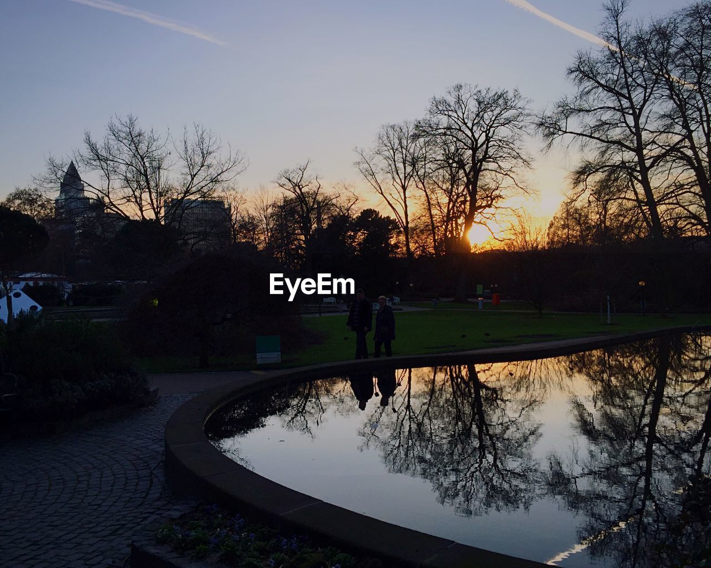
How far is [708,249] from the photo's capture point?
31344 millimetres

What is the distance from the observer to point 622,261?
39.7 m

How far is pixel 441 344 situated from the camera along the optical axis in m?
18.9

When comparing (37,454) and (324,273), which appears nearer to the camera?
(37,454)

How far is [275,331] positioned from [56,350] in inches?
289

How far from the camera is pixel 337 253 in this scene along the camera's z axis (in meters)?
58.4

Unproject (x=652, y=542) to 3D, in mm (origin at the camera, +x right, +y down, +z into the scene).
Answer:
(2166, 1883, 4391)

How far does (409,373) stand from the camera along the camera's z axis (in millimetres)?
13305

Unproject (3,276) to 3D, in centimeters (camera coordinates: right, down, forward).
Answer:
(-1196, -25, 2045)

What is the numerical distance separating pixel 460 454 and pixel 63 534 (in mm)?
4079

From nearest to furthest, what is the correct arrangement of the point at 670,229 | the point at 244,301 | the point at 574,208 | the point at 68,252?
the point at 244,301, the point at 670,229, the point at 574,208, the point at 68,252

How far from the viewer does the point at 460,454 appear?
6871mm

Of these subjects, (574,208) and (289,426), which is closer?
(289,426)

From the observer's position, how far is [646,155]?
22.7m

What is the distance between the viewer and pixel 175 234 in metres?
34.0

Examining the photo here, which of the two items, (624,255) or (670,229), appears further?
(624,255)

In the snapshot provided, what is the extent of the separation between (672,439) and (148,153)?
33530 mm

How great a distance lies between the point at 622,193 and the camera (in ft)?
72.8

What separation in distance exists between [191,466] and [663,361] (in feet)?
44.9

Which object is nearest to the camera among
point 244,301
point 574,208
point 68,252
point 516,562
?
point 516,562

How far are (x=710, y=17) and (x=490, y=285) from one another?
45.8 meters

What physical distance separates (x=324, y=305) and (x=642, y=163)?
95.7 ft

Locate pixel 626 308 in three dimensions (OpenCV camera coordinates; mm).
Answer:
(17967, 1640, 40000)
